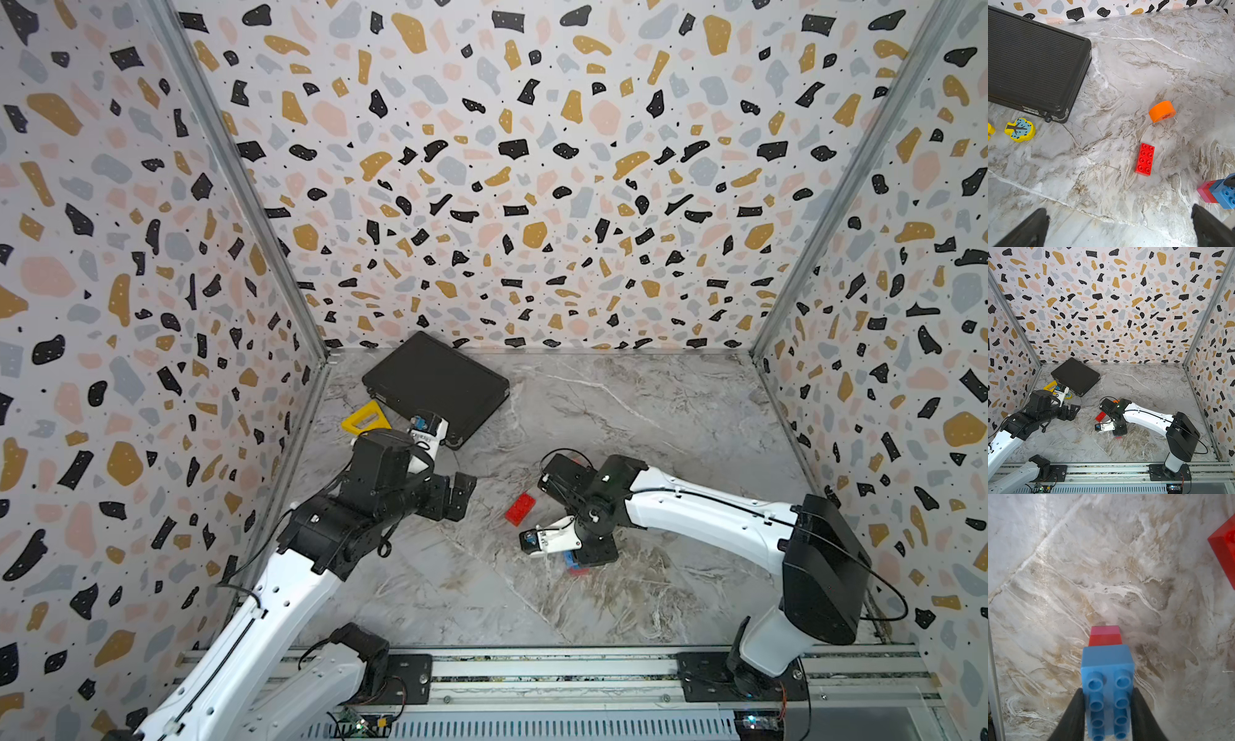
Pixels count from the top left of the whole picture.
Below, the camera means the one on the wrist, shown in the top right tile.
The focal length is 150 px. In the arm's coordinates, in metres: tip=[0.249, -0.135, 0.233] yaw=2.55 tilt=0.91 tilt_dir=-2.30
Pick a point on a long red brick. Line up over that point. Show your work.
Long red brick: at (1144, 159)
Where the gripper would land: (1101, 206)
Error right in the image: about 0.089 m
Error up in the image: about 0.088 m
Image right, in the arm's axes = (cos(yaw), sin(yaw)) = (cos(2.55), sin(2.55)) = (-0.830, 0.558)
Image up, in the arm's axes = (-sin(yaw), cos(yaw)) = (-0.558, -0.830)
Move = error right * image right + error up * image up = 0.089 * (-0.830, 0.558) + 0.088 * (-0.558, -0.830) = (-0.123, -0.023) m
Goal = tip + move = (0.249, -0.135) + (-0.123, -0.023) = (0.126, -0.158) m
Distance to move = sqrt((-0.123)^2 + (-0.023)^2) = 0.125 m
Lined up already (within 0.02 m)? 0.125 >= 0.02, so no
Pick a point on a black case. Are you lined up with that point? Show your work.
Black case: at (1004, 55)
Where the gripper would land: (1101, 206)
Error right in the image: about -0.227 m
Error up in the image: about 0.281 m
Image right, in the arm's axes = (cos(yaw), sin(yaw)) = (cos(2.55), sin(2.55)) = (-0.830, 0.558)
Image up, in the arm's axes = (-sin(yaw), cos(yaw)) = (-0.558, -0.830)
Move = error right * image right + error up * image up = -0.227 * (-0.830, 0.558) + 0.281 * (-0.558, -0.830) = (0.032, -0.360) m
Goal = tip + move = (0.249, -0.135) + (0.032, -0.360) = (0.281, -0.495) m
Distance to move = sqrt(0.032^2 + (-0.360)^2) = 0.361 m
Lined up (within 0.02 m)? 0.361 >= 0.02, so no
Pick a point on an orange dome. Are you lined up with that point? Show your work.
Orange dome: at (1162, 111)
Where the gripper would land: (1101, 206)
Error right in the image: about 0.136 m
Error up in the image: about 0.199 m
Image right, in the arm's axes = (cos(yaw), sin(yaw)) = (cos(2.55), sin(2.55)) = (-0.830, 0.558)
Image up, in the arm's axes = (-sin(yaw), cos(yaw)) = (-0.558, -0.830)
Move = error right * image right + error up * image up = 0.136 * (-0.830, 0.558) + 0.199 * (-0.558, -0.830) = (-0.224, -0.089) m
Goal = tip + move = (0.249, -0.135) + (-0.224, -0.089) = (0.025, -0.224) m
Distance to move = sqrt((-0.224)^2 + (-0.089)^2) = 0.241 m
Lined up (within 0.02 m)? 0.241 >= 0.02, so no
